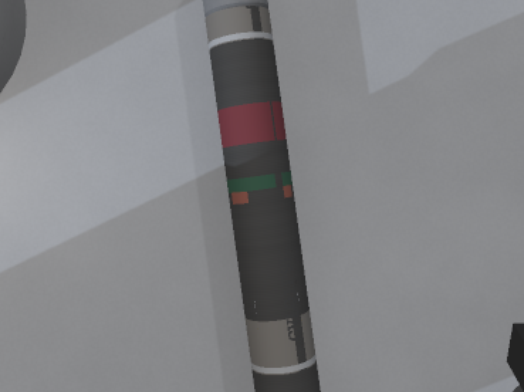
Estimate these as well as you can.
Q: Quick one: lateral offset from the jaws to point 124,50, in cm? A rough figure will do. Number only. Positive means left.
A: 3
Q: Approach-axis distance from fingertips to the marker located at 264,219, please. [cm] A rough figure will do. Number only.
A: 3
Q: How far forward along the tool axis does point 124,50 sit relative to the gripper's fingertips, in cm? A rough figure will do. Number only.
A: 6
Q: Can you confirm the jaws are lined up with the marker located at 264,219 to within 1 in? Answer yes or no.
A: Yes
